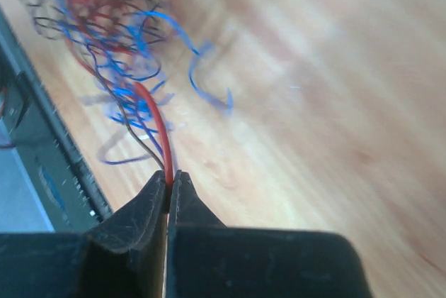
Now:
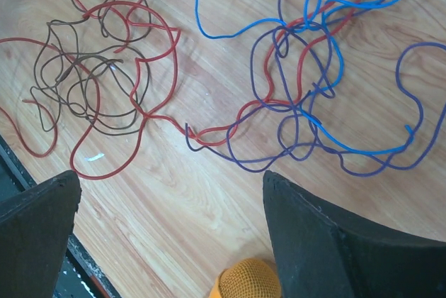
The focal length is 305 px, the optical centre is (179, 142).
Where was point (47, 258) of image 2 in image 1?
on the gripper
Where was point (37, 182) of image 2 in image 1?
[81, 149]
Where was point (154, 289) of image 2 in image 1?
hidden
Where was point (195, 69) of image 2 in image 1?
[285, 52]
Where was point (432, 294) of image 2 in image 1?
on the gripper
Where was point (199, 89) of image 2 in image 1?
[286, 80]
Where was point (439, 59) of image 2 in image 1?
out of view
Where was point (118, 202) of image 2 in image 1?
hidden
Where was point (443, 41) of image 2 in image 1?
out of view
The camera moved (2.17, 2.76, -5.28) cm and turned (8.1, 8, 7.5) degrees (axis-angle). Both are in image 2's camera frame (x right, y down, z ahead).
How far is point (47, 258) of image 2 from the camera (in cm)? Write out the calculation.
Match in image 1: it moves with the camera, so can't triangulate
Estimated depth ≈ 11.4 cm
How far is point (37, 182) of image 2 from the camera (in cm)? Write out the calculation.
Match in image 1: (81, 149)
Lens distortion: small
Without the rotation = (81, 149) rotated by (-8.1, -8, -7.5) degrees = (34, 211)
Disparity in y = 211 − 182 = 29 px
Pixels from centre = 211 − 142 = 69 px
Depth = (focal length × move down − pixels from centre × move ahead) ÷ disparity = (305 × 2.76 − 69 × (-5.28)) ÷ 29 = (841.8 − (-364.32)) ÷ 29 = 1206.12 ÷ 29 = 41.6 cm
